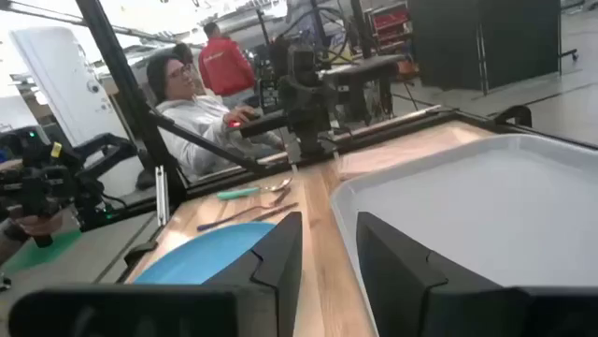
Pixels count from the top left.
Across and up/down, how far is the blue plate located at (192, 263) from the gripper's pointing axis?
left 183 millimeters, then down 252 millimeters
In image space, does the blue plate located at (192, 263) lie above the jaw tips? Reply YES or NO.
NO
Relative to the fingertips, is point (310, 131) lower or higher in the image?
higher
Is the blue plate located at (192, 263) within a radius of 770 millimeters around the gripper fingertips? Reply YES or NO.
YES
